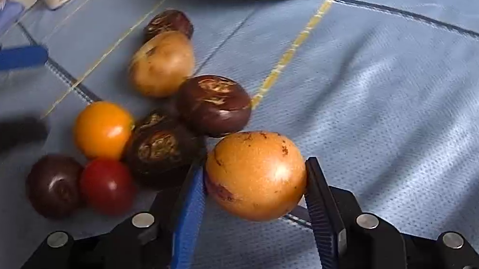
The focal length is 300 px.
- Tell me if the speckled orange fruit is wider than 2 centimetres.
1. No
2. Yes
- 2
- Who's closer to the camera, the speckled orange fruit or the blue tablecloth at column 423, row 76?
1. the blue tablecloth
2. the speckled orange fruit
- 2
